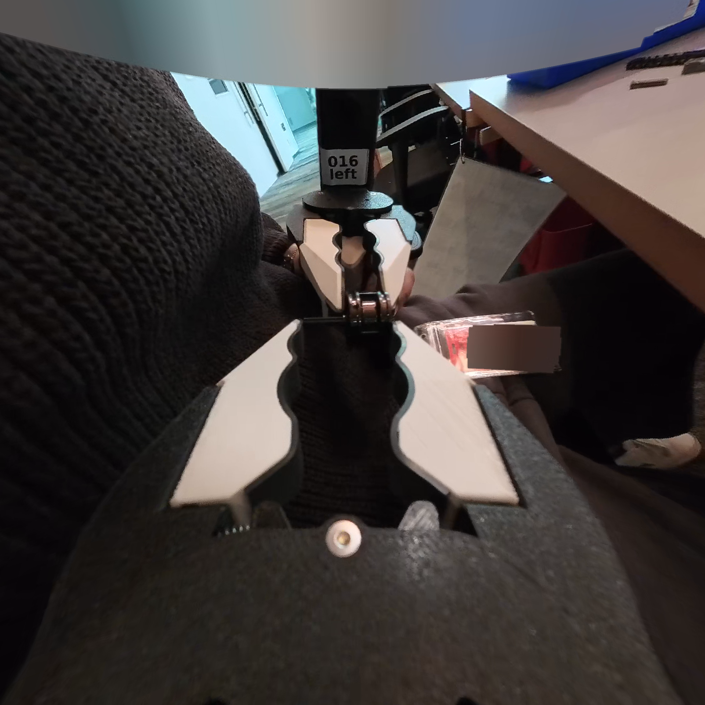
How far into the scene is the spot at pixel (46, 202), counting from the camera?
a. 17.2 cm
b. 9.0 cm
b. 9.0 cm
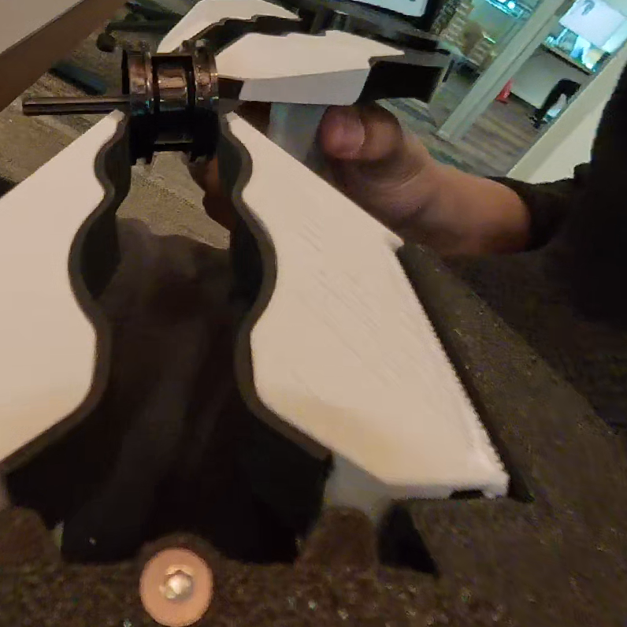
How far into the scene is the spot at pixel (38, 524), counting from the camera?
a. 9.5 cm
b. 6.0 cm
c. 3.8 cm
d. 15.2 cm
b. 6.0 cm
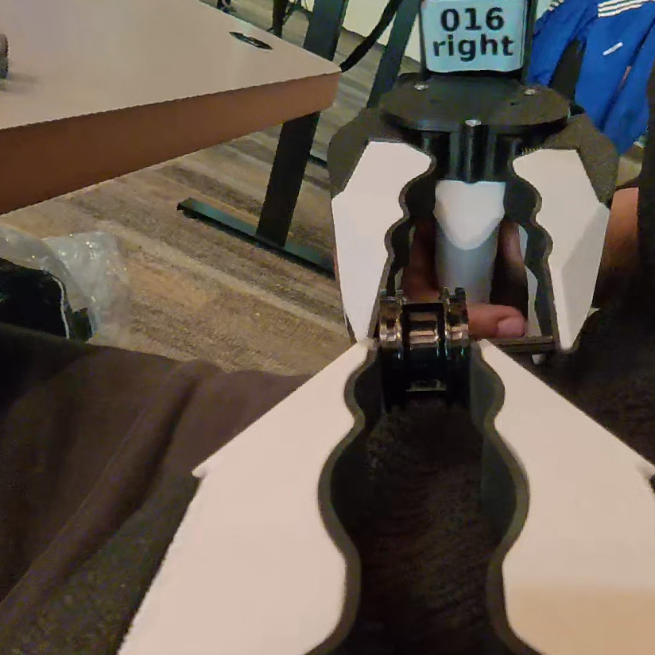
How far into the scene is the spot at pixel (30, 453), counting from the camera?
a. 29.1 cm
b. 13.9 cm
a. 29.1 cm
